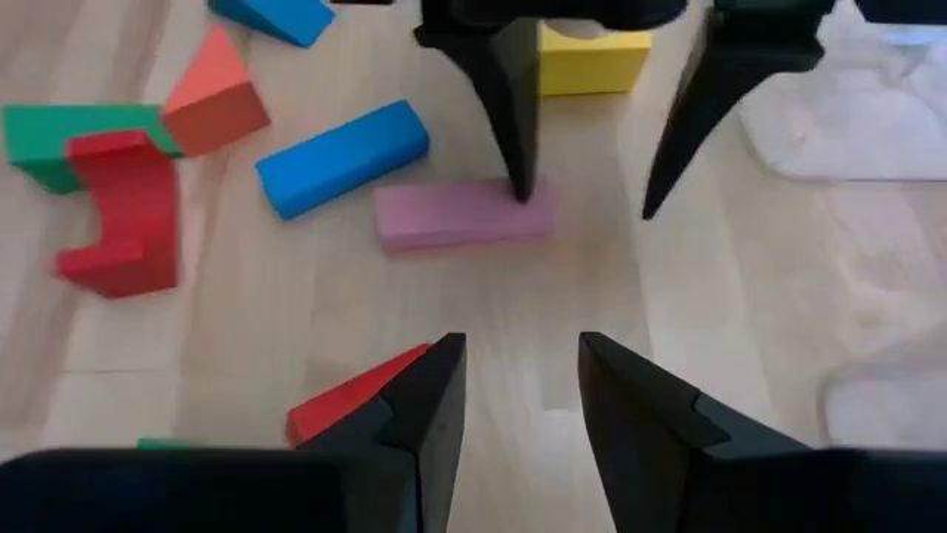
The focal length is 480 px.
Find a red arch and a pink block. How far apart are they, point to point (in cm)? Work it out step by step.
Red arch: at (127, 208), depth ≈ 19.7 cm
Pink block: at (462, 212), depth ≈ 20.8 cm
Offset in the image plane ≈ 13.8 cm
Depth offset = 20.8 - 19.7 = 1.1 cm
Total distance = sqrt(offset in the image plane^2 + depth offset^2) = sqrt(13.8^2 + 1.1^2) = 13.8 cm
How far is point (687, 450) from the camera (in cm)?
6.1
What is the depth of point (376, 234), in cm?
21.2
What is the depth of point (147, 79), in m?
0.24
